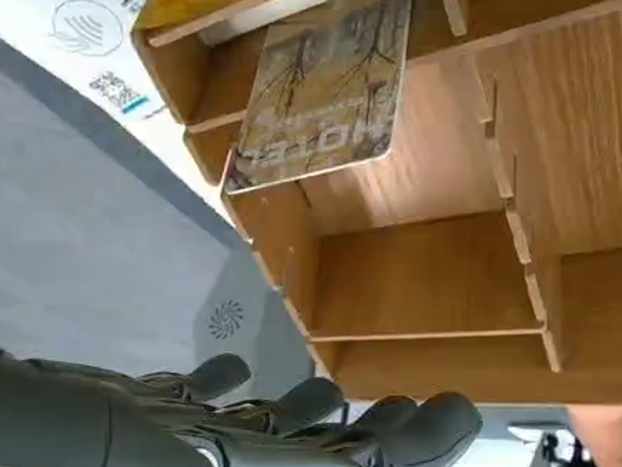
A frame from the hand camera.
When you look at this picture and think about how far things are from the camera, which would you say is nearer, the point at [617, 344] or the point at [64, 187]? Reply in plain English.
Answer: Comparing how far the point at [617, 344] and the point at [64, 187] are from the camera, the nearer is the point at [617, 344].
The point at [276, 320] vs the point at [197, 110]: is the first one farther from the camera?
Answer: yep
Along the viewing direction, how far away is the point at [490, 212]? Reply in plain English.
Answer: Along the camera's viewing axis, the point at [490, 212] is 24.9 cm out.
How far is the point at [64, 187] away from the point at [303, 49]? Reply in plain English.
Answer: In the real scene, the point at [64, 187] and the point at [303, 49] are separated by 195.2 cm, point to point.
